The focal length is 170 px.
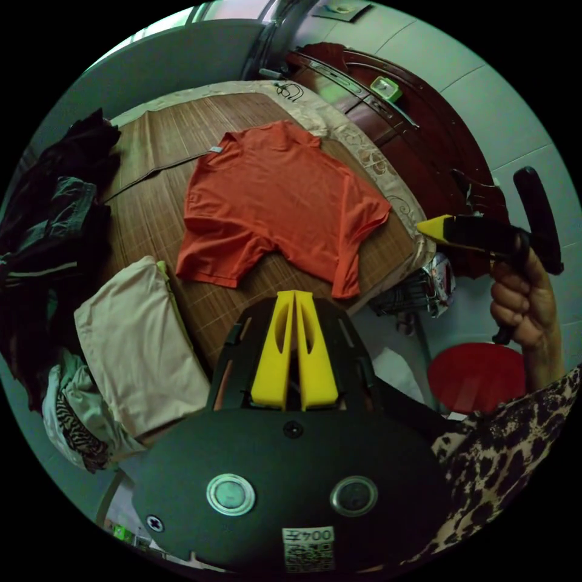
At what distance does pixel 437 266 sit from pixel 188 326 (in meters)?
1.624

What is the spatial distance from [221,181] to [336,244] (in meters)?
0.609

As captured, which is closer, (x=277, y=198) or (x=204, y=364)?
(x=204, y=364)

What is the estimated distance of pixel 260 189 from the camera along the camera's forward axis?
0.687 metres

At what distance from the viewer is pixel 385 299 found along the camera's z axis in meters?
1.805

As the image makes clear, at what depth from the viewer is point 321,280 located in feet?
2.354

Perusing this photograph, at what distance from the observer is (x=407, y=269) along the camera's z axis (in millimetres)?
1055

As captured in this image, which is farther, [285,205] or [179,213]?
[285,205]

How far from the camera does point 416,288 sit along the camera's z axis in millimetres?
1264

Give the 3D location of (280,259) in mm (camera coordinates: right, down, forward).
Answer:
(-49, -148, 673)

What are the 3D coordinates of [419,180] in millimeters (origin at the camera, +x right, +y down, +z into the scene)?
(973, -888, 905)

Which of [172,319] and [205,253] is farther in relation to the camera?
[205,253]

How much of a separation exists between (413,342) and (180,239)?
274.0cm

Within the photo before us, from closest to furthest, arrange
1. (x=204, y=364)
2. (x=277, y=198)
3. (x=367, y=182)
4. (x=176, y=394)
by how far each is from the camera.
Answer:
(x=176, y=394) < (x=204, y=364) < (x=277, y=198) < (x=367, y=182)

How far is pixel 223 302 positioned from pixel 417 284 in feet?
4.723

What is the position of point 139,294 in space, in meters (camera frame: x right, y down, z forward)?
(-0.476, -0.006, 0.402)

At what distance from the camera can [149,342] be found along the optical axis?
398 millimetres

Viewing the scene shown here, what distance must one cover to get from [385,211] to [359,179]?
0.888 feet

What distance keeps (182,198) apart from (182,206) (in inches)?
1.71

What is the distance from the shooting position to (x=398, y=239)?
0.944m

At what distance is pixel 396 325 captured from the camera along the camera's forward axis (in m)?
1.916

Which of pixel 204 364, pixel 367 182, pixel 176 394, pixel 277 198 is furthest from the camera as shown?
pixel 367 182

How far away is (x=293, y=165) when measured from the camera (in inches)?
30.31
